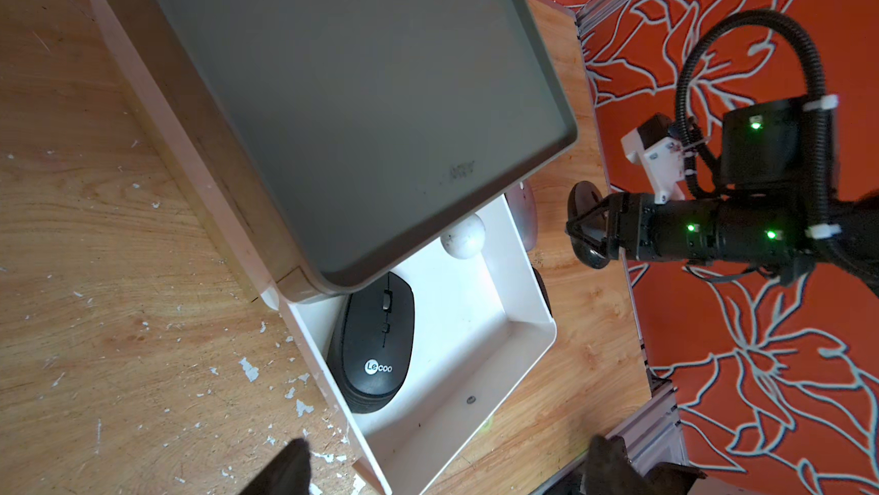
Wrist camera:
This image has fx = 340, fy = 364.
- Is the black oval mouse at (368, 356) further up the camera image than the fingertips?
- Yes.
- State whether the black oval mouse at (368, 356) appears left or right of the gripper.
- Left, no doubt.
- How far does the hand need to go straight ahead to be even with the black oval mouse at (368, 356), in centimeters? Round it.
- About 13 cm, forward only.
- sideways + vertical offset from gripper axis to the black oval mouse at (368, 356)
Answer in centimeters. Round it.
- Go 5 cm left and 8 cm down.
